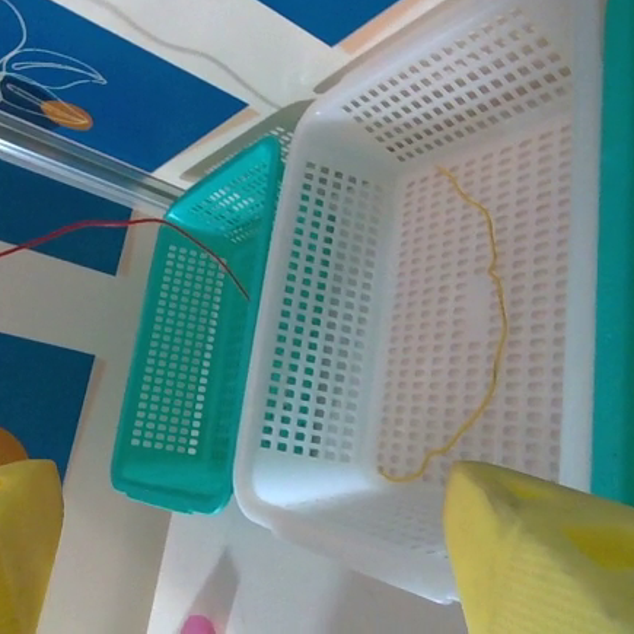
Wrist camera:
Do you need to move left to be aligned with the white basket at column 321, row 300?
1. Yes
2. No
2
How far from the camera would you say the white basket at column 321, row 300 is?
1. 0.297m
2. 0.181m
3. 0.486m
3
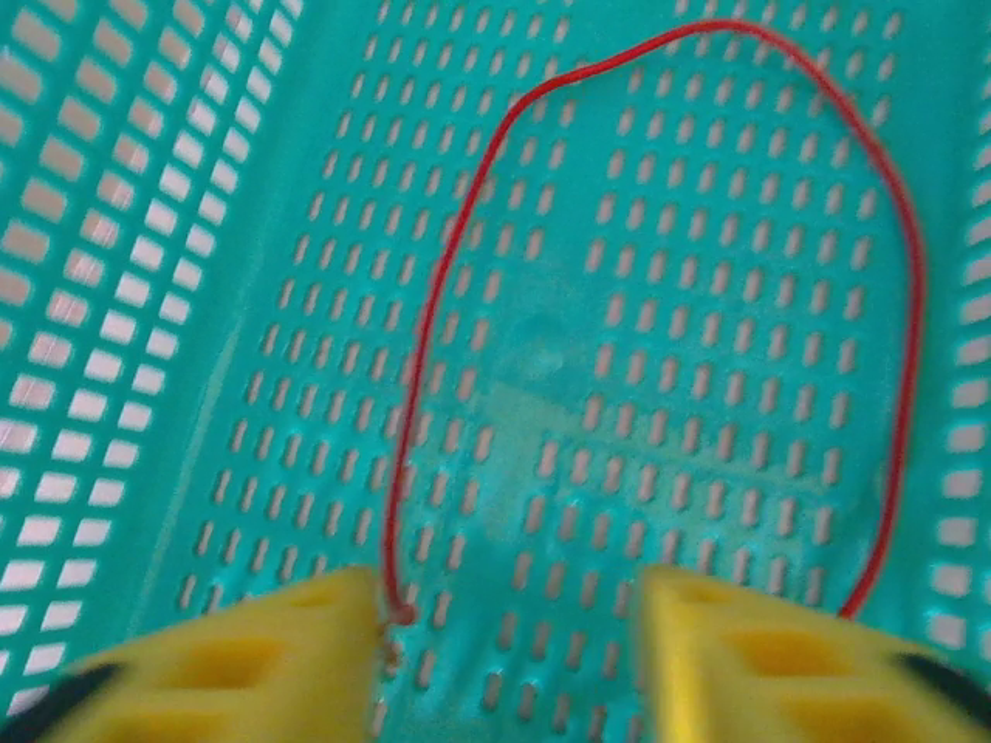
Do you need to move left to be aligned with the teal basket at column 157, row 232?
1. No
2. Yes
2
How far from the camera would you say the teal basket at column 157, row 232 is?
1. 0.334m
2. 1.425m
3. 0.690m
4. 0.162m
4
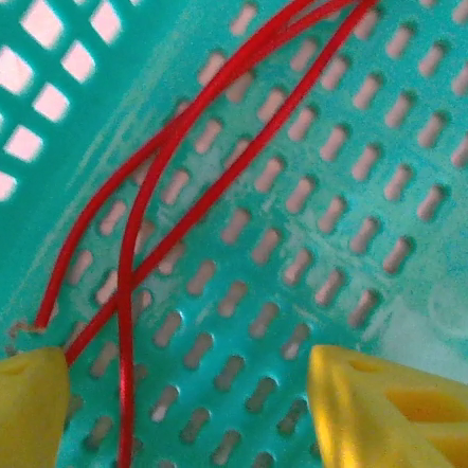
Do you need to move left to be aligned with the basket at column 434, row 172?
1. Yes
2. No
2
How far from the camera would you say the basket at column 434, row 172 is?
1. 0.065m
2. 0.042m
3. 0.099m
4. 0.028m
3
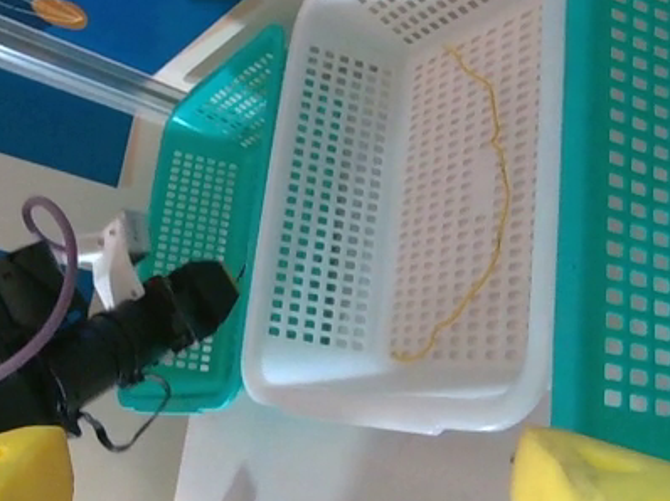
Do you need to move left to be aligned with the white basket at column 421, row 400?
1. No
2. Yes
1
How far from the camera would you say the white basket at column 421, row 400 is?
1. 0.333m
2. 0.511m
3. 0.217m
1
